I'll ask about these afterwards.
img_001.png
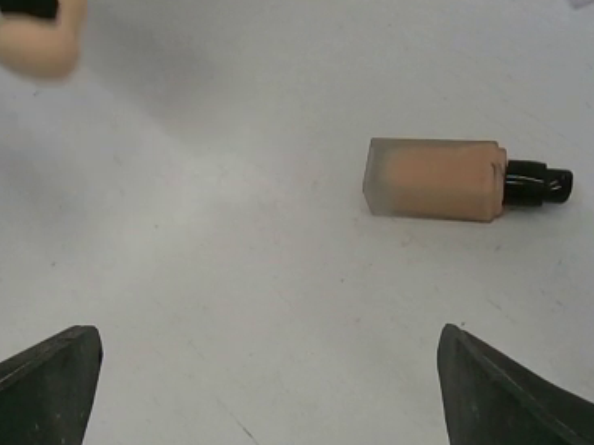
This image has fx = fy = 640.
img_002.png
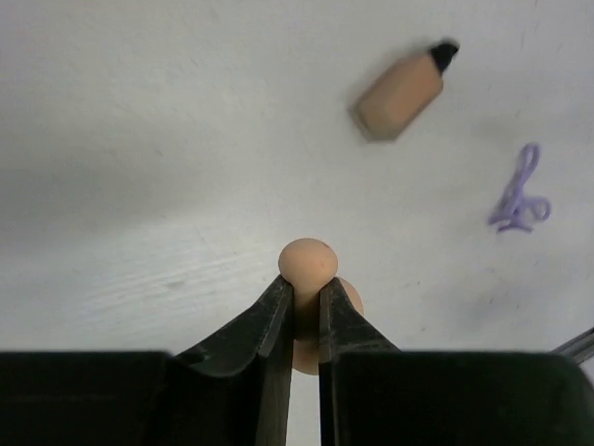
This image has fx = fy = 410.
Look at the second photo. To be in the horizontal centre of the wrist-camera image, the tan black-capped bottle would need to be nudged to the left.
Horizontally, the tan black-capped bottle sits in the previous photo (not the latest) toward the right.
